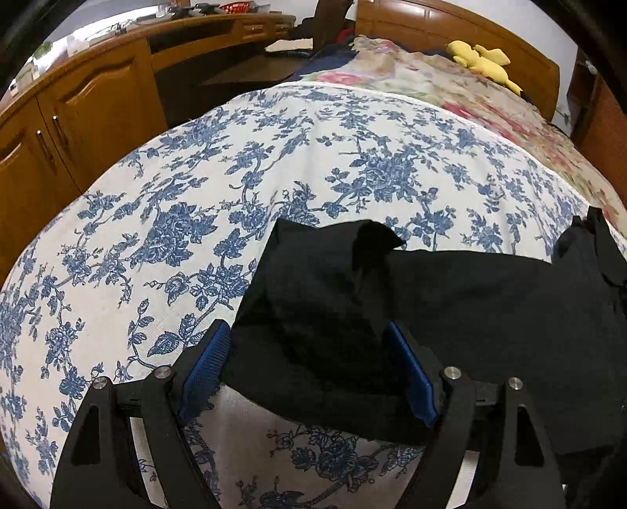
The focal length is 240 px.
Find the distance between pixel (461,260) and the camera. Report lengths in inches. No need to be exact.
5 inches
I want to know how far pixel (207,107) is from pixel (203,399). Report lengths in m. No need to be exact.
1.04 metres
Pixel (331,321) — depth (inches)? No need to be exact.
4 inches
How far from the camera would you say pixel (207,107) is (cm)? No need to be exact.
77 centimetres
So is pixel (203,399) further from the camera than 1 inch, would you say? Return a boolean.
true
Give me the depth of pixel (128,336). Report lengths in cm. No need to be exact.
9 centimetres
